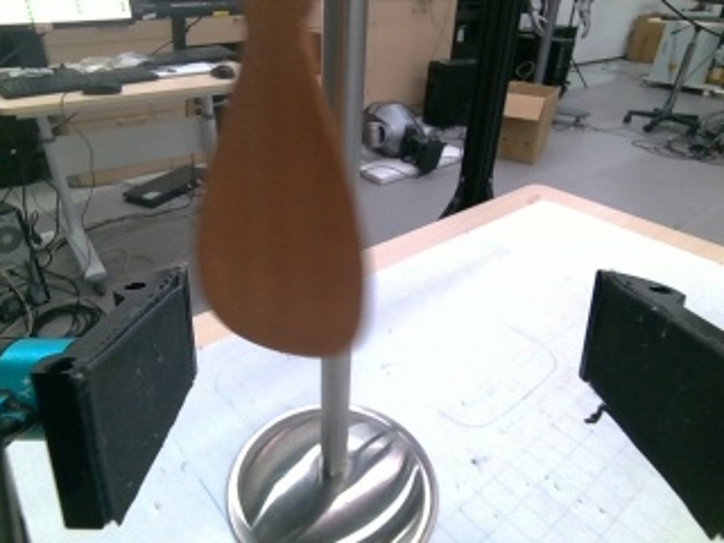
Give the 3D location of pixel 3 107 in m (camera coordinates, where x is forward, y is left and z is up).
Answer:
(1.209, 0.921, 0.421)

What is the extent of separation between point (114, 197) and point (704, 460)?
253.0cm

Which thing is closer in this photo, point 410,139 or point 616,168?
point 410,139

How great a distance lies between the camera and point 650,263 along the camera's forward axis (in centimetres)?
64.8

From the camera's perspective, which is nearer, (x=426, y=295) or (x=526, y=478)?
(x=526, y=478)

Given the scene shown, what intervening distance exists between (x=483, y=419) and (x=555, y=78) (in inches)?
167.00

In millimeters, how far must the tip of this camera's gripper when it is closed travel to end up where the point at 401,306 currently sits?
432

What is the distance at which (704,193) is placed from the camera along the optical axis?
261.9 centimetres

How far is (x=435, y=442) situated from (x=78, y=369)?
0.364m

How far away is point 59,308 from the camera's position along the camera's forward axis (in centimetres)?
151.0

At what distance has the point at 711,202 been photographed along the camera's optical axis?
2.525 m

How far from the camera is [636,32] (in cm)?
562.4

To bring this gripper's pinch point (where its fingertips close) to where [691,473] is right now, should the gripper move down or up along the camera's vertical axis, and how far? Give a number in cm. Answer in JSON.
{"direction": "down", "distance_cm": 2.2}

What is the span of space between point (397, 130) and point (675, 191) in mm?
1501

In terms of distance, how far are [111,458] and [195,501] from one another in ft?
1.031

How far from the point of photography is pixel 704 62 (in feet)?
14.878

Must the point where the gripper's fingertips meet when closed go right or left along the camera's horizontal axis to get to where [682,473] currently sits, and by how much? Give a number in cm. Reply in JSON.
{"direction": "right", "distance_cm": 4.3}

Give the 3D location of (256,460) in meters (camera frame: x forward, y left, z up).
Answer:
(0.362, 0.079, -0.141)

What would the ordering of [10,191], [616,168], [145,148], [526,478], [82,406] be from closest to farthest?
[82,406] < [526,478] < [145,148] < [10,191] < [616,168]

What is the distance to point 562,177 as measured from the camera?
2744 millimetres

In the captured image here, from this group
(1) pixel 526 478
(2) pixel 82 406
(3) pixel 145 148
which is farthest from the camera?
(3) pixel 145 148

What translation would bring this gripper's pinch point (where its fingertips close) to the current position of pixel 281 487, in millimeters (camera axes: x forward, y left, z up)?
(229, 61, -145)

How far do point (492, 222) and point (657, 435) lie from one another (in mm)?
678

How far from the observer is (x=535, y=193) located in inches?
34.23

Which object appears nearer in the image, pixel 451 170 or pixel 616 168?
pixel 451 170

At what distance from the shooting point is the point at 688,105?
4140 millimetres

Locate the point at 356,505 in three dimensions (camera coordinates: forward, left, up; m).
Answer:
(0.335, 0.004, -0.160)
